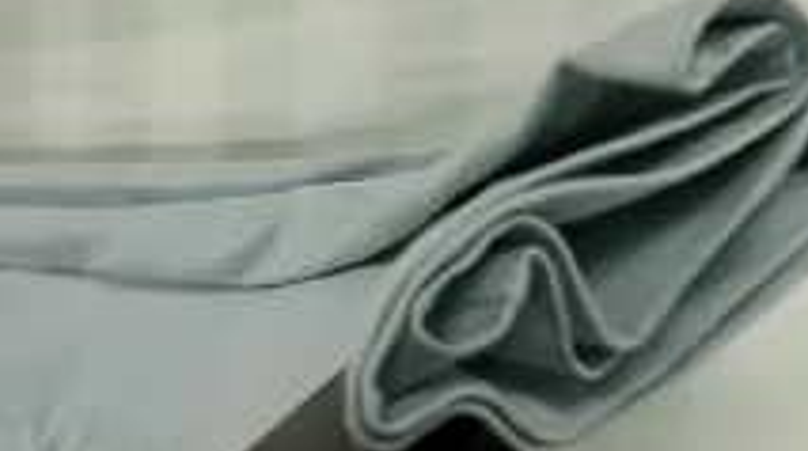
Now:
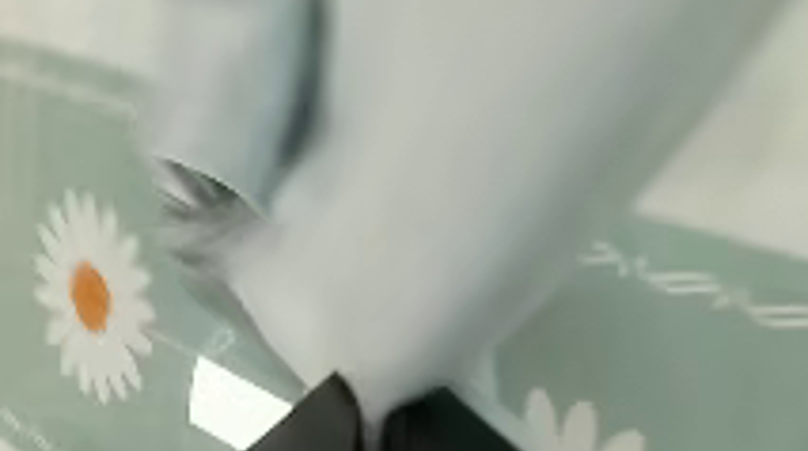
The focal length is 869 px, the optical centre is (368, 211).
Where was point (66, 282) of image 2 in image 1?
out of view
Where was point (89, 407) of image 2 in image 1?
out of view
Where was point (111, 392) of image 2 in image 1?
out of view
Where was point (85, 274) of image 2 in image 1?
out of view
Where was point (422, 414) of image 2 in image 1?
on the gripper
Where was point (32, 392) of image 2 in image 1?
out of view
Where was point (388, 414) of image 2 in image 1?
on the gripper
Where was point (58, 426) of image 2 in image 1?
out of view
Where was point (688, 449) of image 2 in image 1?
out of view
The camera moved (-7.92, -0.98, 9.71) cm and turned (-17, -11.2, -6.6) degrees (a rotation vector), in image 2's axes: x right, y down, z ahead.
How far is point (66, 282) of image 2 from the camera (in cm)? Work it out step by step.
Same point in image 1: out of view, so can't triangulate
Depth by eye ~ 52.7 cm
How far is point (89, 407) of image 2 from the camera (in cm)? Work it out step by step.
Same point in image 1: out of view, so can't triangulate
Depth by eye ~ 53.3 cm
